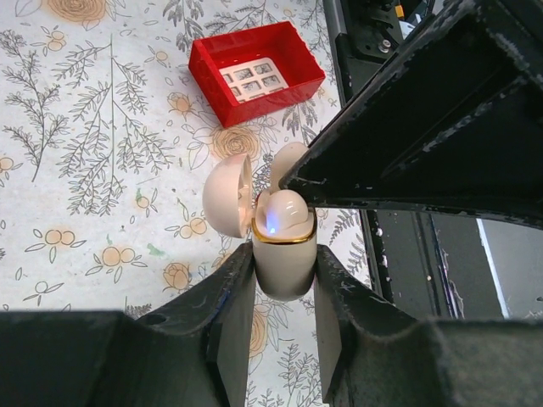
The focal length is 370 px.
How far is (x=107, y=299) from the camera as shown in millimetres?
234

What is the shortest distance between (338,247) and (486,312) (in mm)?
157

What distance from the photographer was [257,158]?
1.003ft

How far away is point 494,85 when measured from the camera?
9.4 centimetres

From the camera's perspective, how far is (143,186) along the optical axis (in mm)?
267

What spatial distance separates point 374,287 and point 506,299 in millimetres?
147

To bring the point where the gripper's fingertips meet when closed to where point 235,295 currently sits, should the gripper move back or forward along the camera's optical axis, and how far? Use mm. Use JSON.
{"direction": "back", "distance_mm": 57}

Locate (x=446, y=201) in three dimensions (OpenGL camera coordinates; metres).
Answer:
(0.056, 0.001, -0.114)

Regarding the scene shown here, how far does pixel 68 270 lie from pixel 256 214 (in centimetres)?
16.9

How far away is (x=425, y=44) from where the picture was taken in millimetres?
93

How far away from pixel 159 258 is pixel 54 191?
81 mm

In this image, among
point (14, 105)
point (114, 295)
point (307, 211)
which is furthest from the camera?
point (14, 105)

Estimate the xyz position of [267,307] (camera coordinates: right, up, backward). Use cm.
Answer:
(-0.3, -7.5, -26.4)

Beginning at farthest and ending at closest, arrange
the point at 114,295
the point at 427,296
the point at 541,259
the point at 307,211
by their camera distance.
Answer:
the point at 541,259 > the point at 427,296 > the point at 114,295 > the point at 307,211

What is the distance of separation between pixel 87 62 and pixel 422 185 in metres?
0.28

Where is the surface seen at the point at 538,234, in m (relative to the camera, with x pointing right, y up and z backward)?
(0.293, -0.034, -0.383)

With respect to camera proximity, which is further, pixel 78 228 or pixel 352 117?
pixel 78 228

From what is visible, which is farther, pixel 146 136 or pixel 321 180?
pixel 146 136

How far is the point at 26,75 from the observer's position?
0.881 ft

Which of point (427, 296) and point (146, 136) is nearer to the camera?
point (146, 136)

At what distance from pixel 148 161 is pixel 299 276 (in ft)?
0.63

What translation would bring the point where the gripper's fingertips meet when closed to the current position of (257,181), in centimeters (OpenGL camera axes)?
(-1.6, 3.8, -14.9)

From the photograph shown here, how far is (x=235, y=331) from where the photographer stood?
0.287 feet

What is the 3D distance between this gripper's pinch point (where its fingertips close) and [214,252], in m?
0.13

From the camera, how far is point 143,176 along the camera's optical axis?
270 mm

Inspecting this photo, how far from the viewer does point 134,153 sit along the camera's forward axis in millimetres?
273

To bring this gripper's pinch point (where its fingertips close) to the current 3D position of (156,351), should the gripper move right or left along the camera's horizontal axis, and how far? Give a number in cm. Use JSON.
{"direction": "left", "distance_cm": 1.9}
